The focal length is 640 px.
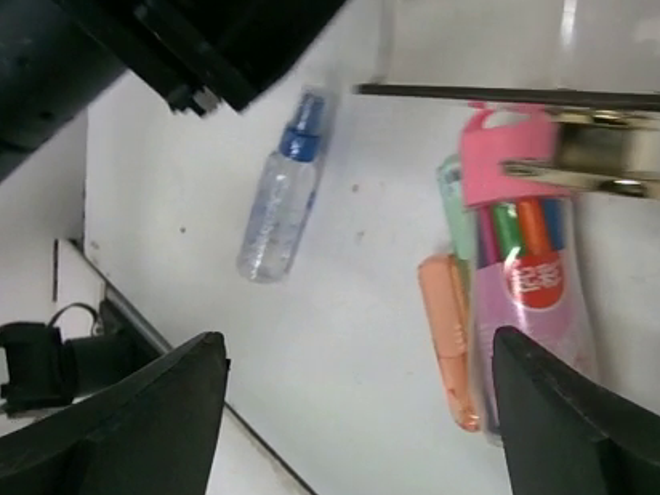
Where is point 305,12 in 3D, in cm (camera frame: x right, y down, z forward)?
(-0.8, -8.2, 22.2)

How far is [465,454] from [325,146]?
19.7 centimetres

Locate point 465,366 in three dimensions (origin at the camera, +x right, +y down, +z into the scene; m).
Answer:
(0.064, 0.056, 0.292)

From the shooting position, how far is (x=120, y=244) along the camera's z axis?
2.353 ft

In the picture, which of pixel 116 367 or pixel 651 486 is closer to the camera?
pixel 651 486

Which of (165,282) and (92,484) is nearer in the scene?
(92,484)

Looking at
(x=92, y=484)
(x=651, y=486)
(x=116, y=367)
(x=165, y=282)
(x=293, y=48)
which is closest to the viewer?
(x=651, y=486)

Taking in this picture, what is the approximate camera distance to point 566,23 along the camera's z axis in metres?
0.252

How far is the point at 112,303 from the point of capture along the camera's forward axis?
0.730 metres

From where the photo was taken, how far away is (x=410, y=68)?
12.90 inches

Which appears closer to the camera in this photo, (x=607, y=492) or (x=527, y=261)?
(x=607, y=492)

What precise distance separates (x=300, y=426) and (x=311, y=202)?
0.154m

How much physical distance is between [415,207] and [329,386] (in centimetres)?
13.9

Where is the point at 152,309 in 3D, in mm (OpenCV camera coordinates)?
(-176, 63, 647)

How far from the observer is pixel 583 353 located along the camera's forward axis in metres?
0.232

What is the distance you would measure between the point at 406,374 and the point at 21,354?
0.410 m

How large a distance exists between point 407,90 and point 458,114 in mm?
37

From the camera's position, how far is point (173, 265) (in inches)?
23.51

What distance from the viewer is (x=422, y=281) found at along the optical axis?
1.022 feet

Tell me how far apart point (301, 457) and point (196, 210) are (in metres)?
0.230

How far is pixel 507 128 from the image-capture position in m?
0.235

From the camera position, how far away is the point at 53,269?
93.8 cm

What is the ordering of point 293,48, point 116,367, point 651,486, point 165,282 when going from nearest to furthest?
point 651,486
point 293,48
point 165,282
point 116,367
